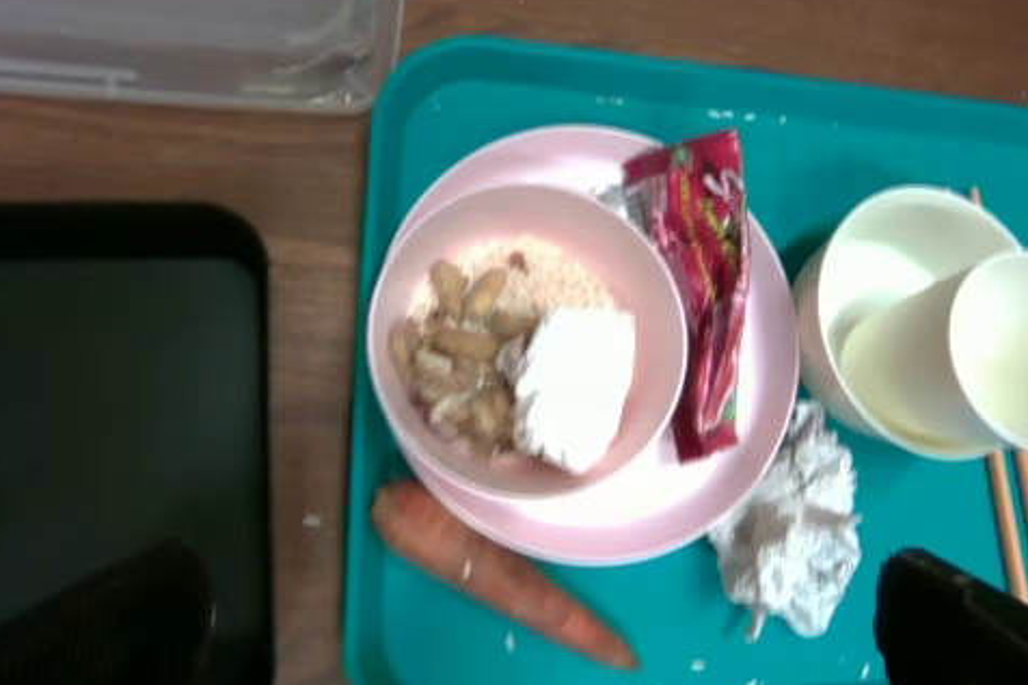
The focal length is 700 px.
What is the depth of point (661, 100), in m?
0.345
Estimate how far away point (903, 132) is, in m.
0.375
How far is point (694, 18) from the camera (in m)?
0.364
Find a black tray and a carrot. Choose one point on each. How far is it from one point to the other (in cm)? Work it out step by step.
Black tray: pixel (61, 320), depth ≈ 26.7 cm
Carrot: pixel (426, 536), depth ≈ 26.0 cm
Offset across the image ≈ 16.3 cm
Depth offset = 26.7 - 26.0 = 0.7 cm
Straight-line distance = √(offset across the image² + depth offset²) = √(16.3² + 0.7²) = 16.3 cm
